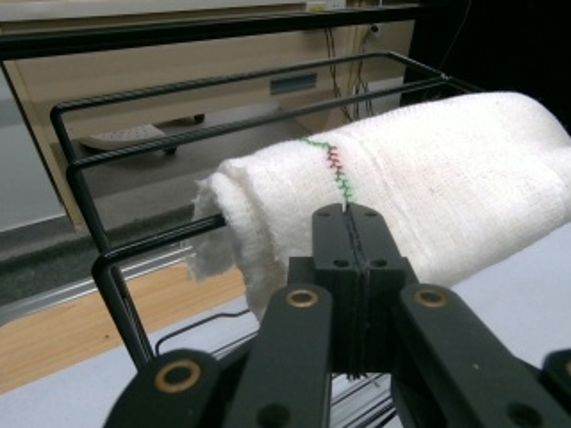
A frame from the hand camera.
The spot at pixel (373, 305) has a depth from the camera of 7.7 centimeters.
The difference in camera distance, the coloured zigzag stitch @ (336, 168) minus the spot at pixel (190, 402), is 5.2 centimeters.
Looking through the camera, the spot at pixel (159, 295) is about 44.4 centimeters away.
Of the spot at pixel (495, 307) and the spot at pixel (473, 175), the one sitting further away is the spot at pixel (495, 307).
